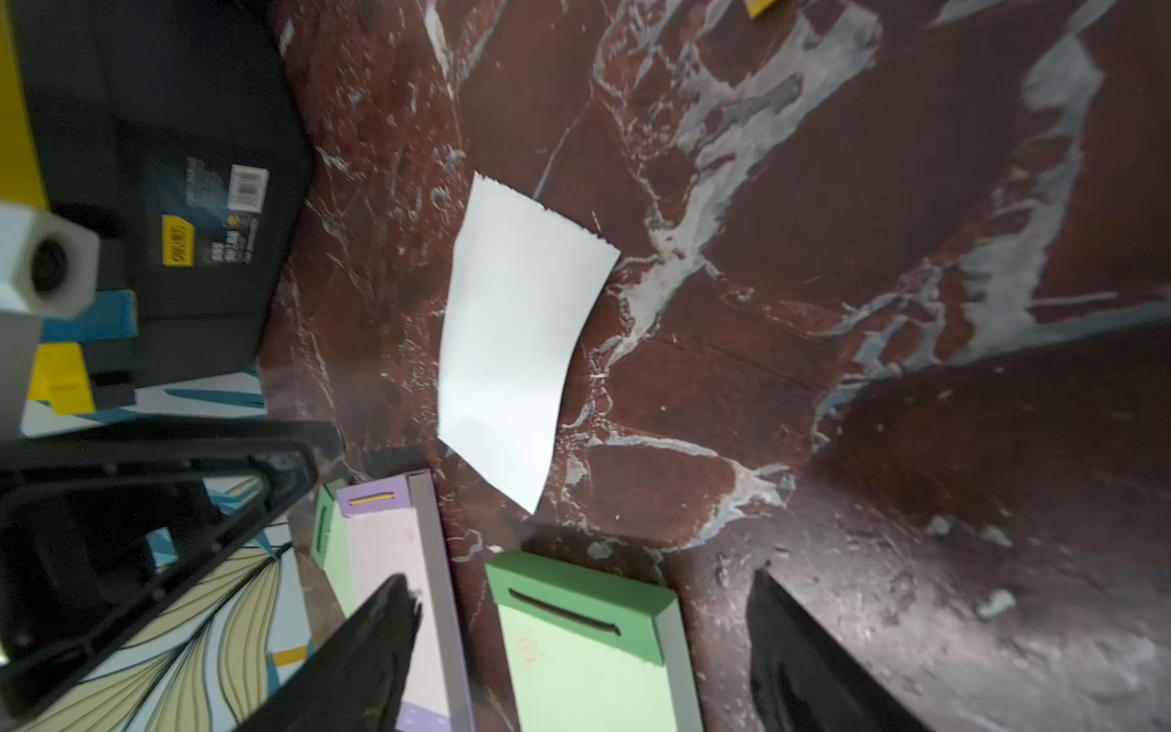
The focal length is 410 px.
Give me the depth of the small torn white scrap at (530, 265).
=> 17.5 centimeters
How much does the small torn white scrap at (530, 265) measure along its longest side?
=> 12.5 centimeters
